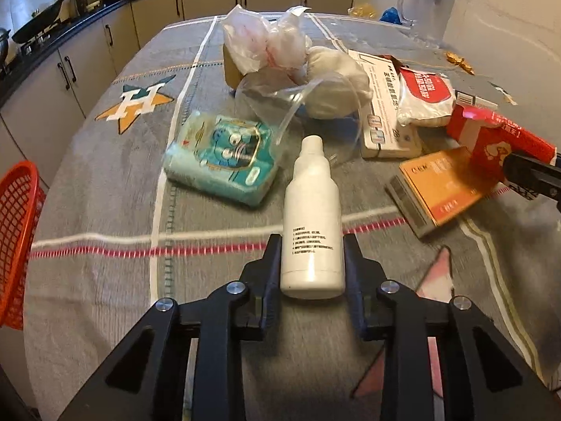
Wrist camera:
Q1. Is the smooth white plastic bottle narrow enough to fit in the gripper, which opens to 0.49 inches? Answer in JSON.
A1. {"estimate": false}

Q2. What camera-frame translation would place the soft teal tissue pack @ (224, 156) exactly where the white knotted bag @ (267, 42) is (left/right, up/down, forward/back)? (in inches) Use signs: + is right and up and forward. Answer in JSON.
A2. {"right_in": 1.0, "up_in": 2.9, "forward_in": -0.3}

Q3. is the white knotted bag @ (267, 42) down or up from the smooth white plastic bottle in the photo? one word answer
Answer in JSON.
A3. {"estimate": "up"}

Q4. To reach the soft teal tissue pack, does the smooth white plastic bottle need to go left or right, judging by the image? Answer in JSON.
A4. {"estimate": "left"}

